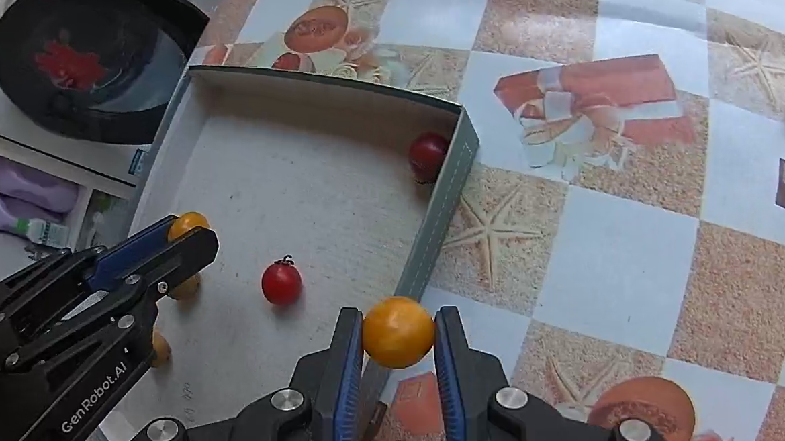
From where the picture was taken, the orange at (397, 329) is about 4.2 in away.
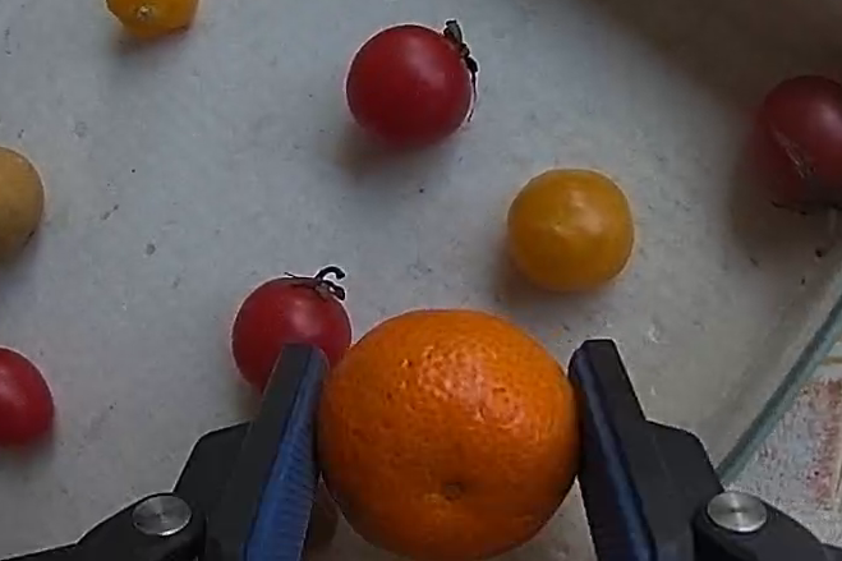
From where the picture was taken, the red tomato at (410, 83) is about 5.4 in away.
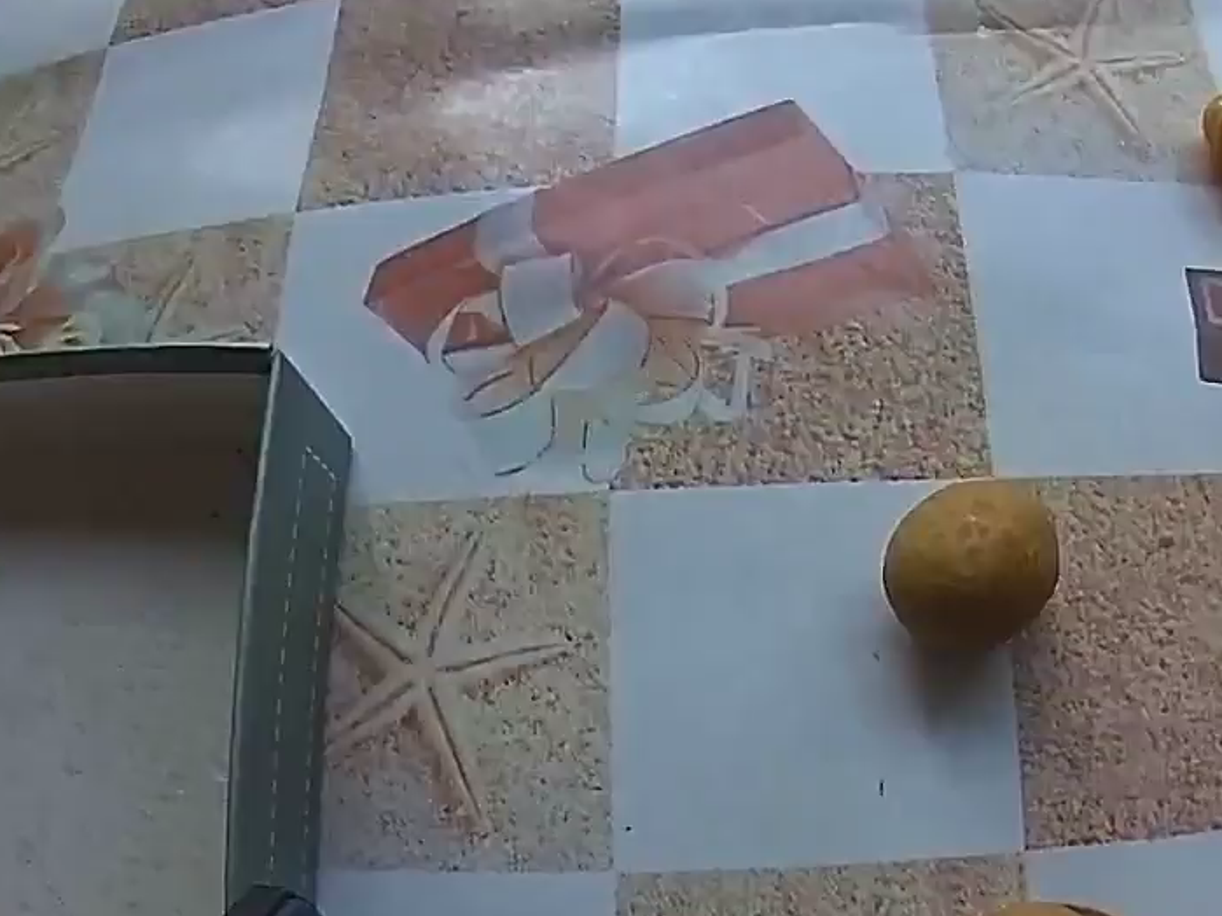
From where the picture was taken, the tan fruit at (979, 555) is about 6.3 in away.
